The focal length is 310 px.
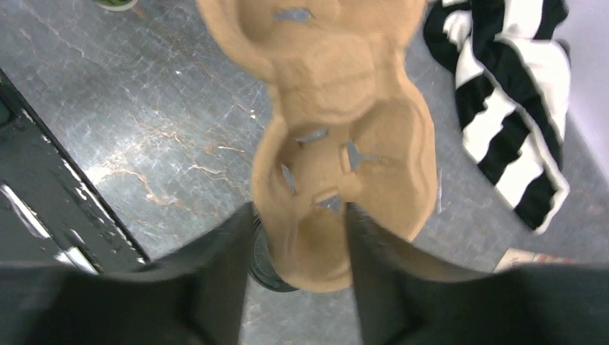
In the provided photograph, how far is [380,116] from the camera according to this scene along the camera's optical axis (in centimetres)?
16.7

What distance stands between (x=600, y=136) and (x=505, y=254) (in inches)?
11.78

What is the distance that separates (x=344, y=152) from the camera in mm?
172

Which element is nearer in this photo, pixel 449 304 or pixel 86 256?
pixel 449 304

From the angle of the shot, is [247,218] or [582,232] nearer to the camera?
[247,218]

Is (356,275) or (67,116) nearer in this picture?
(356,275)

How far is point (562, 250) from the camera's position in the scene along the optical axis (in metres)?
0.554

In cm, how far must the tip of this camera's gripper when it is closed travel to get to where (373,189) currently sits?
5.2

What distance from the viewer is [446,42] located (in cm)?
48.3

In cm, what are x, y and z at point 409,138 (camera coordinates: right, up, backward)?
(5.7, 1.9, -16.4)

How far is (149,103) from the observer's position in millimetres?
388

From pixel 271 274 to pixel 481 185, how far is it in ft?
1.304

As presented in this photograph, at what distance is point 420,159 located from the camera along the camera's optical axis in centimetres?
16.9

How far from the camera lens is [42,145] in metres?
0.356

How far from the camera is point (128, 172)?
14.92 inches

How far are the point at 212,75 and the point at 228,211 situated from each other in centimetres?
18.2

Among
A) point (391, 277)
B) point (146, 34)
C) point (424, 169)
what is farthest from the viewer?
point (146, 34)

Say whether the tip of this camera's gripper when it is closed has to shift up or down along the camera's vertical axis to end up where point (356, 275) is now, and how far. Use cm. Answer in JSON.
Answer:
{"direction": "down", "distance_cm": 2.1}

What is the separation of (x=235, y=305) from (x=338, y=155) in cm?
9.7

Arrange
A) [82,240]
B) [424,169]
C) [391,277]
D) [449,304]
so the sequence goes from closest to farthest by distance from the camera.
[449,304] → [391,277] → [424,169] → [82,240]

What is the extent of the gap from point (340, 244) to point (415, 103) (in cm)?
8.3

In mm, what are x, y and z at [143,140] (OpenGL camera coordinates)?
(-198, 41, -385)

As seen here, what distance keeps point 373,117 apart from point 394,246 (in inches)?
3.68

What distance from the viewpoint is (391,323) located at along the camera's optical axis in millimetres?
70

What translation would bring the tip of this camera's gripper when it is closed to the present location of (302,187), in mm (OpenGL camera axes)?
(1, 9, -18)

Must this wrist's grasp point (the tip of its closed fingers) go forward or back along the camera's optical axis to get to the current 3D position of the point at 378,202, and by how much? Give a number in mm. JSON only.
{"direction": "forward", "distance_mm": 27}

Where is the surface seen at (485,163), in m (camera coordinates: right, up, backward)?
(0.297, 0.016, -0.502)
